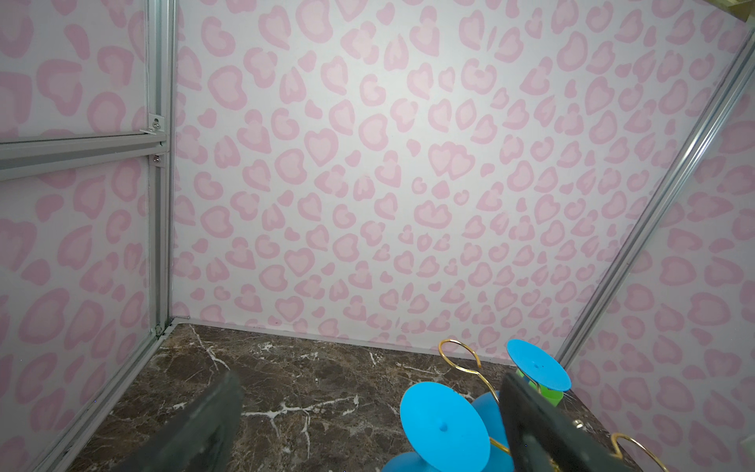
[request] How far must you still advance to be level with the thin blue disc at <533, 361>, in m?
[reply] 0.176 metres
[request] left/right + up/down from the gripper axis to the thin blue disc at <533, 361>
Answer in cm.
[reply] 22.1 centimetres right; 20.4 centimetres down
